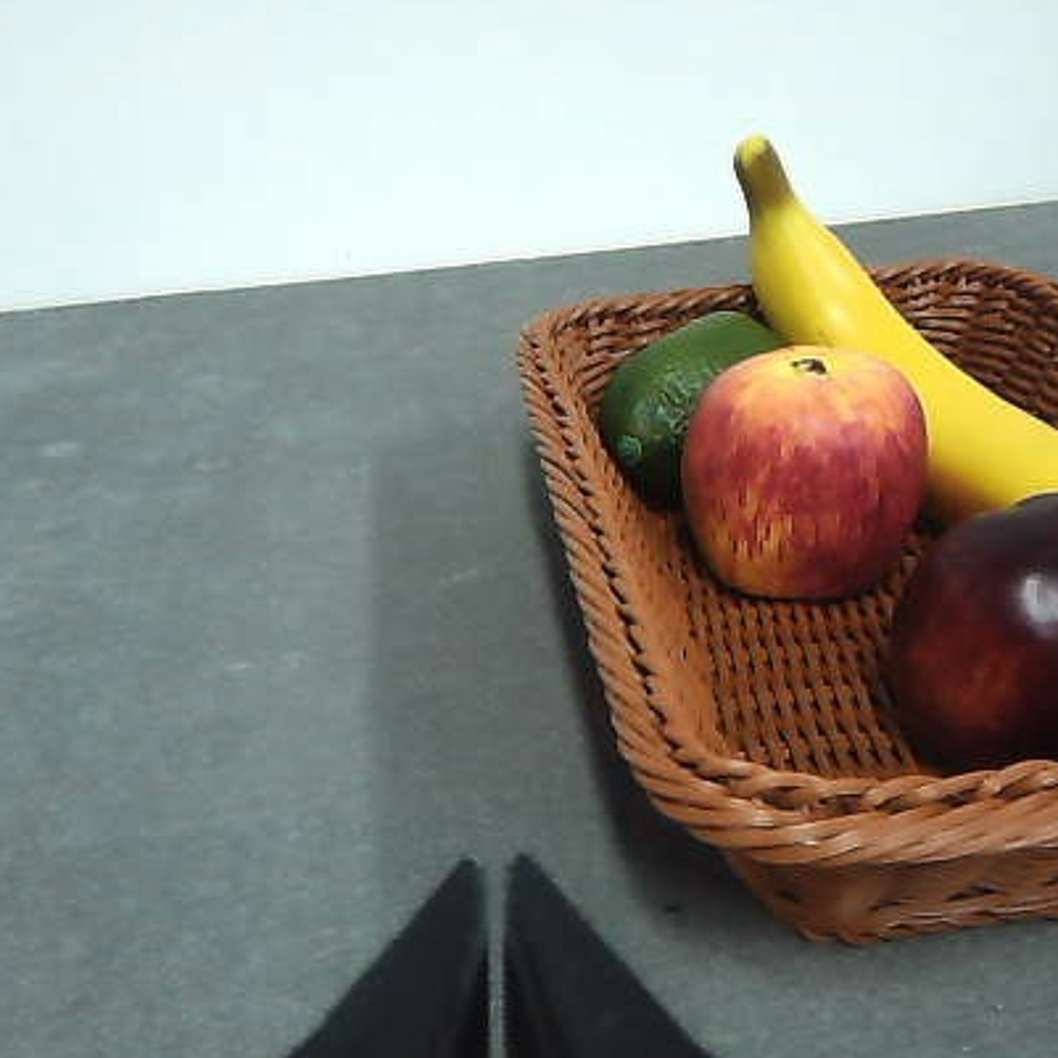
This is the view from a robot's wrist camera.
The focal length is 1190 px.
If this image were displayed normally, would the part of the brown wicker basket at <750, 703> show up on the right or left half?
Right

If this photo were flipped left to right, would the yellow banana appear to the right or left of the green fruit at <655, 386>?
Left

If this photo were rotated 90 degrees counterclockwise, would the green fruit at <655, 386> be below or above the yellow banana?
Below

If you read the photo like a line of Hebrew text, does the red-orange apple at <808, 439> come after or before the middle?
Before

